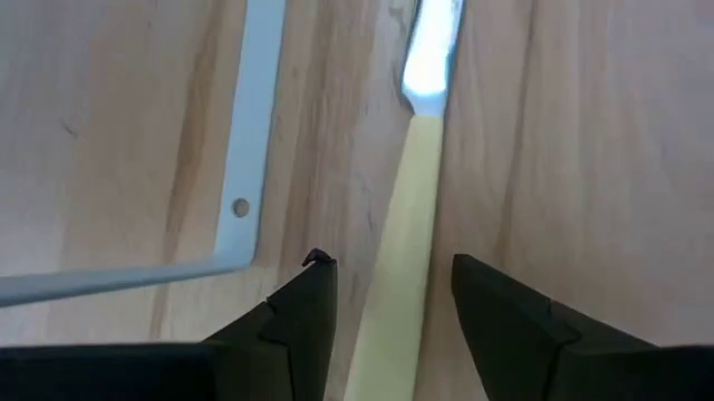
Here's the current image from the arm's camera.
1. Need to know how much deeper pixel (x=45, y=105) is than pixel (x=364, y=251). (Unit: centimetres) Reply in plain English.
Relative to the camera, pixel (x=45, y=105) is deeper than pixel (x=364, y=251) by 3.2 centimetres.
2. Depth comparison between pixel (x=526, y=225) and pixel (x=214, y=19): which is farther? Reply in plain English.
Between pixel (x=214, y=19) and pixel (x=526, y=225), the one that lies farther from the camera is pixel (x=214, y=19).
3. Measure the straight-line distance from pixel (x=219, y=296) to pixel (x=309, y=154). (Unit: centimetres) Reply in plain English.
The straight-line distance between pixel (x=219, y=296) and pixel (x=309, y=154) is 5.7 centimetres.
4. what depth is pixel (x=309, y=154) at
(Unit: centimetres) Reply in plain English.
The range from the camera to pixel (x=309, y=154) is 12.0 centimetres.
